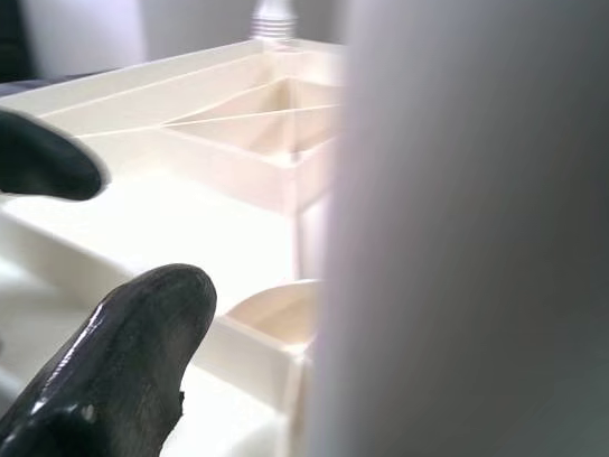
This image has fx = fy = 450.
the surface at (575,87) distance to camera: 9.5 centimeters
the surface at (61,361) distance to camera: 7.7 centimeters
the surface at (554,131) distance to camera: 9.6 centimeters
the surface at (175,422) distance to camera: 9.5 centimeters
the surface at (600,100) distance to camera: 9.2 centimeters
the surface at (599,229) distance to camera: 9.4 centimeters
